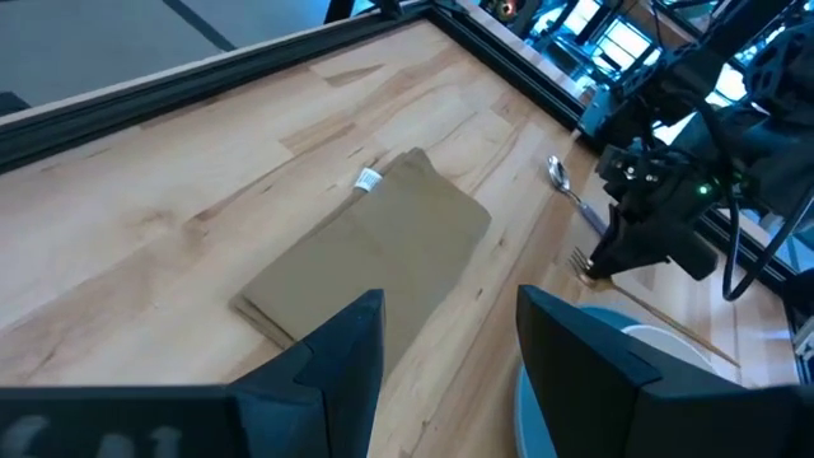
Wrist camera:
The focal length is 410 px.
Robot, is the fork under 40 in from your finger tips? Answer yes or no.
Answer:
Yes.
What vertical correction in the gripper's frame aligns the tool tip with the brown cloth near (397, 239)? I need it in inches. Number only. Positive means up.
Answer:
-2.8
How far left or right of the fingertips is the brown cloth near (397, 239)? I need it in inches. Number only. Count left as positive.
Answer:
0.9
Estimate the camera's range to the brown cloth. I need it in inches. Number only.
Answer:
14.1
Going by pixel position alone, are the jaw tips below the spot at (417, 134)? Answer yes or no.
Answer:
Yes.
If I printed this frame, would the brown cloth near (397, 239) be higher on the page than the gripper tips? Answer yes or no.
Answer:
Yes.
